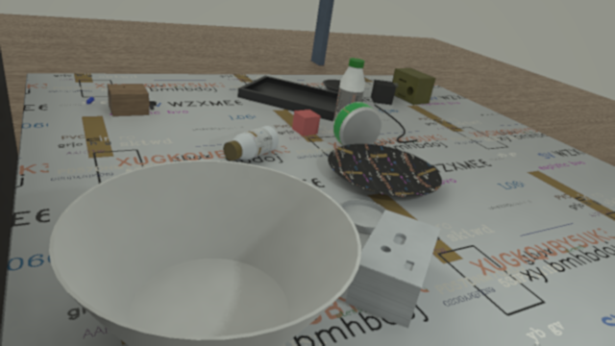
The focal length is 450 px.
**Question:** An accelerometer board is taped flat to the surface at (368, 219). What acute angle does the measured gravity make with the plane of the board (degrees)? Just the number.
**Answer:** 90

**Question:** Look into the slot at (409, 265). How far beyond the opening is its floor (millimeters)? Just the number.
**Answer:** 3

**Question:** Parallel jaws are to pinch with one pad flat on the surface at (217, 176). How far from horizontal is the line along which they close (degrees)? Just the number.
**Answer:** 25

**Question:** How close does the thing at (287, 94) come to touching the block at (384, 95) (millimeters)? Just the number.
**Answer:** 65

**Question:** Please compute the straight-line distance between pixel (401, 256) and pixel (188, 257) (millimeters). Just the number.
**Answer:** 223

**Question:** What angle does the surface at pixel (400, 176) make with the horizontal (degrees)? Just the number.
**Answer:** 0

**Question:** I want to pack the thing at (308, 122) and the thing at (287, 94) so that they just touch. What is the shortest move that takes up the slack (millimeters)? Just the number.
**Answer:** 67

